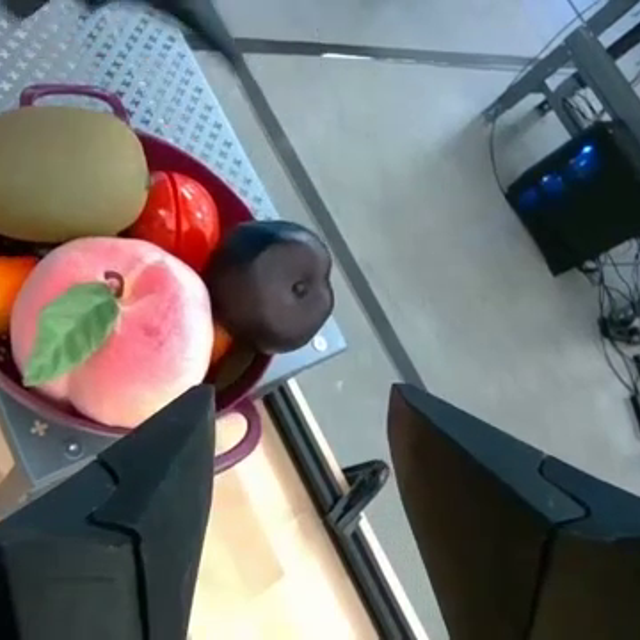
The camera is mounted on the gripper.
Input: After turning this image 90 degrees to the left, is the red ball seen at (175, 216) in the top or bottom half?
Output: bottom
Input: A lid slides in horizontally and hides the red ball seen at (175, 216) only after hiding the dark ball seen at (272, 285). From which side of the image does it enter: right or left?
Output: right
